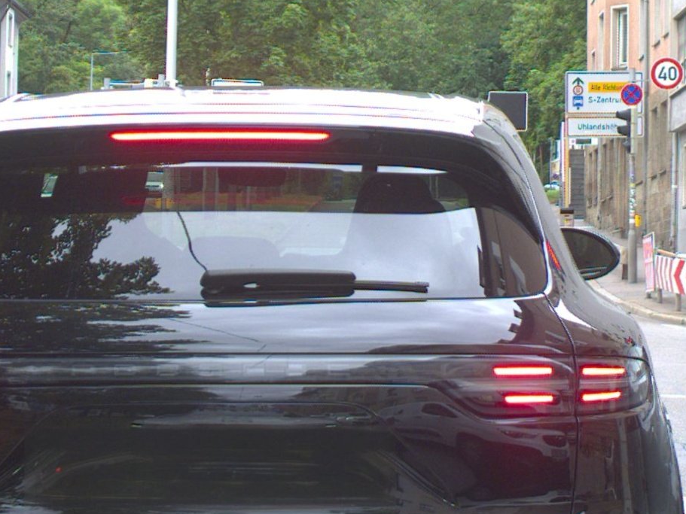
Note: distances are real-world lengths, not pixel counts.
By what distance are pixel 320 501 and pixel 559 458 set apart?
0.46 m

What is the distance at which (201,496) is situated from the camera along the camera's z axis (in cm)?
487

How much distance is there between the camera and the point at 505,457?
5.06 m

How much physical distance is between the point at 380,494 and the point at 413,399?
20cm

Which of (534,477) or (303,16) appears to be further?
(303,16)

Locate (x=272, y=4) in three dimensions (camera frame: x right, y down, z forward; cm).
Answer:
(-166, -598, 6132)

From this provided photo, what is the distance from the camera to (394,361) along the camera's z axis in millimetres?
4891

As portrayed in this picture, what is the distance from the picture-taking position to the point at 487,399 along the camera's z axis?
503cm

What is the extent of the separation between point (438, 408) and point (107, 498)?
65 cm

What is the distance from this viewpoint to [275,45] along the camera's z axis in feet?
207

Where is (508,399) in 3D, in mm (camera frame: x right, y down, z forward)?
(319, 273, 4968)

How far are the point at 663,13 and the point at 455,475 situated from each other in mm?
58459

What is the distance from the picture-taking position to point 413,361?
4932 mm

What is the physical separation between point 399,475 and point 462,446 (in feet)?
0.99

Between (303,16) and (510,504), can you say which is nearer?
(510,504)

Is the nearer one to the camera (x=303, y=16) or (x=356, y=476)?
(x=356, y=476)

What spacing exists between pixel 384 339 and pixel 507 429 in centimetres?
30

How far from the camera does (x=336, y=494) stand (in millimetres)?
4892

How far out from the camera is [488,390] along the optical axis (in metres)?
4.96

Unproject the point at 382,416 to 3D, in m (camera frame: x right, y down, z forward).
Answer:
(0.08, 0.30, 4.94)

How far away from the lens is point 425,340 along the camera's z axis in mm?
5000
